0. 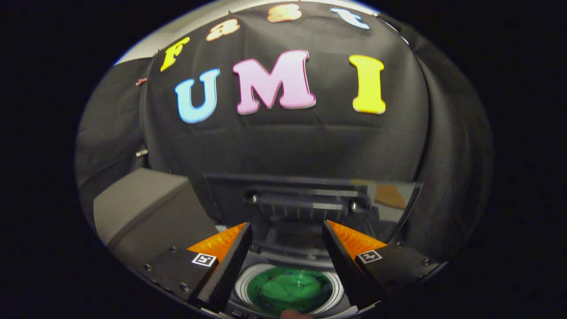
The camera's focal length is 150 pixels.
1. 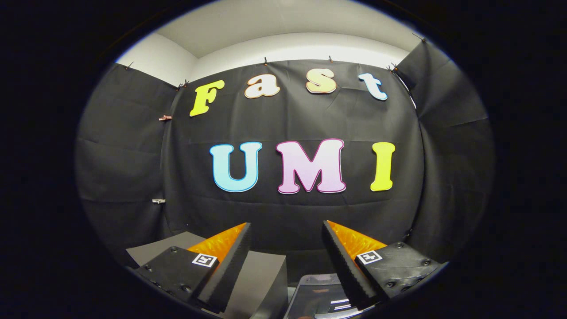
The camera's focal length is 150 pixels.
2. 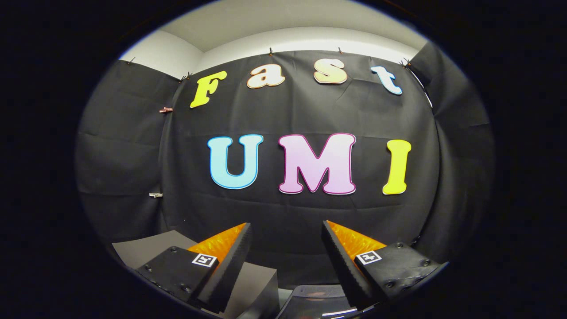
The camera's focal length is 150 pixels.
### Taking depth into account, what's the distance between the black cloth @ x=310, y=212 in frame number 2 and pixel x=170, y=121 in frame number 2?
121.0 centimetres.

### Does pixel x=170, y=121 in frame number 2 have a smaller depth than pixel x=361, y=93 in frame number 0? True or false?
False.

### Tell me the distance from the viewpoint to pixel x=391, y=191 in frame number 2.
58.9 centimetres.

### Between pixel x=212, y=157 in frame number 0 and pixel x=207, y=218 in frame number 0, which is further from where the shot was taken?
Pixel x=212, y=157 in frame number 0.

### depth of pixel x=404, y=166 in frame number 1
68.6 centimetres.

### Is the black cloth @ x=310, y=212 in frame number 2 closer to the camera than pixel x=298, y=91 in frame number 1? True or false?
True.

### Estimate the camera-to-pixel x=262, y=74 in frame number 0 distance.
50.3 centimetres.

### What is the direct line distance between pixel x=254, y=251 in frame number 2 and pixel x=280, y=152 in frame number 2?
69.3 centimetres.

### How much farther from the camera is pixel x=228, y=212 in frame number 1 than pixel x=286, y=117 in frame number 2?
10.9 centimetres.

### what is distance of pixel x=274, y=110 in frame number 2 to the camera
69.2 centimetres.

